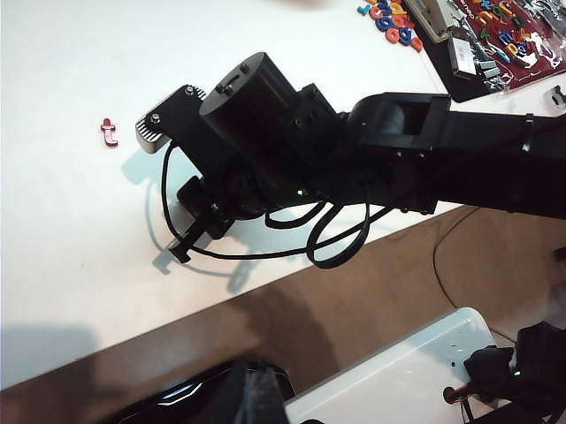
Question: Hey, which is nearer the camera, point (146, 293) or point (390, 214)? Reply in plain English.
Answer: I'd say point (146, 293).

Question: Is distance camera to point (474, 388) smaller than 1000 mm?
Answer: Yes.

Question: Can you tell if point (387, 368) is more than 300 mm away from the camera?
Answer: Yes.

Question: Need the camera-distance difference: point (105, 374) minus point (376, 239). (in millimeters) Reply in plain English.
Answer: The gap is 485 mm.

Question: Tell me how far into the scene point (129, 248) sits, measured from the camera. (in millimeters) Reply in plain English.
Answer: I'd estimate 413 mm.

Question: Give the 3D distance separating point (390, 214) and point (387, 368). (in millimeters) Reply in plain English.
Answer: I get 197 mm.

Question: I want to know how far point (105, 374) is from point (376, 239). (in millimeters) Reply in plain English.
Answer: roughly 840 mm

